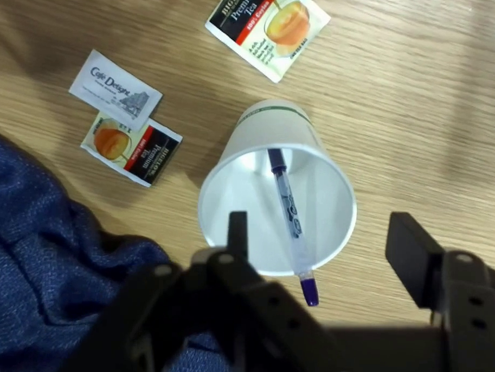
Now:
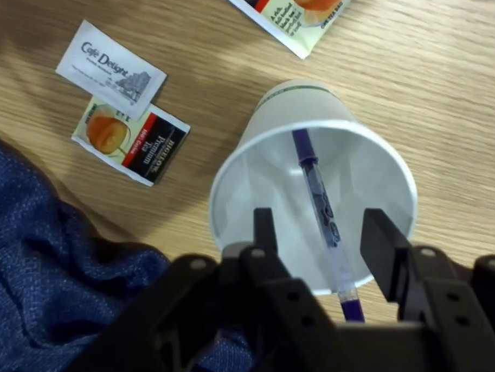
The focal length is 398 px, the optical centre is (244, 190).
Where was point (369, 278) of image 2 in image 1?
[323, 262]
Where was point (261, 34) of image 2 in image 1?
[241, 62]
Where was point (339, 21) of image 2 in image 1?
[305, 53]
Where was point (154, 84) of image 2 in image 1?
[152, 102]
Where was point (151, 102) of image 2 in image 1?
[149, 116]
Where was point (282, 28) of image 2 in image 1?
[258, 58]
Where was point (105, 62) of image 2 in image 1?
[111, 83]
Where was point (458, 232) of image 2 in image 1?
hidden
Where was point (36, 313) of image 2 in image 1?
[53, 294]
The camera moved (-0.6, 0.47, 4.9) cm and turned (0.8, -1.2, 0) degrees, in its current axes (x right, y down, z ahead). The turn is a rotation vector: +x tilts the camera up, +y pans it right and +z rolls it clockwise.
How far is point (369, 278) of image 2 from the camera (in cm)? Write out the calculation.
In image 1: (323, 262)
Lens distortion: small
Without the rotation = (323, 262) rotated by (-0.8, 1.2, 0) degrees = (332, 268)
Parallax in x = 332 − 369 = -37 px
Pixels from centre = 332 − 244 = 88 px
Depth = (focal length × move right − pixels from centre × move ahead) / parallax = (398 × (-0.6) − 88 × 4.9) / (-37) = (-238.8 − 431.2) / (-37) = -670 / (-37) = 18.1 cm
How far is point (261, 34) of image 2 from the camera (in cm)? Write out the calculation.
In image 1: (241, 62)
Lens distortion: small
Without the rotation = (241, 62) rotated by (-0.8, 1.2, 0) degrees = (249, 68)
Parallax in y = 68 − 34 = 34 px
Pixels from centre = 68 − 190 = -122 px
Depth = (focal length × move down − pixels from centre × move ahead) / parallax = (398 × 0.47 − (-122) × 4.9) / 34 = (187.06 − (-597.8)) / 34 = 784.86 / 34 = 23.1 cm
